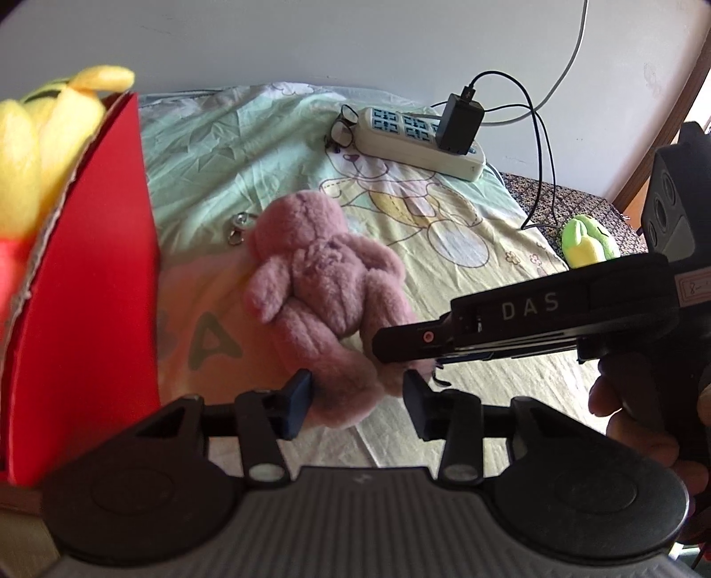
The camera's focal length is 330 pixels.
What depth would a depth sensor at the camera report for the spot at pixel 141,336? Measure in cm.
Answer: 14.6 cm
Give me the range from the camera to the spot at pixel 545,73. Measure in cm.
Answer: 52.9 cm
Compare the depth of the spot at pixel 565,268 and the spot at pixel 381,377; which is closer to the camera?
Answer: the spot at pixel 381,377
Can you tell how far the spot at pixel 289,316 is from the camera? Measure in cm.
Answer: 16.5 cm
